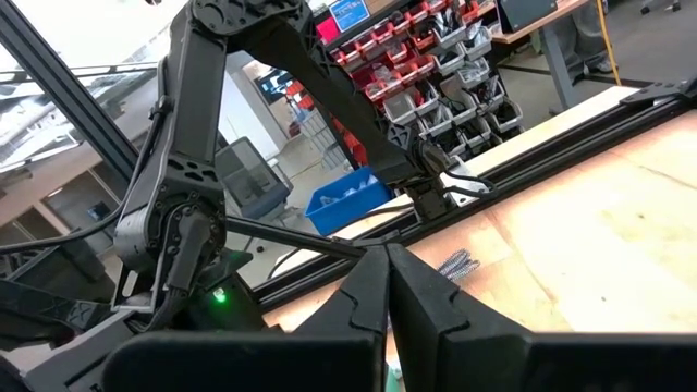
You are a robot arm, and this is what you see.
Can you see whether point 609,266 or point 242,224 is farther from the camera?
point 242,224
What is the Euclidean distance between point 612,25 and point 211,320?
4349 millimeters
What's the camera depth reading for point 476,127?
1957 millimeters
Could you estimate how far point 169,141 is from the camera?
257 millimeters
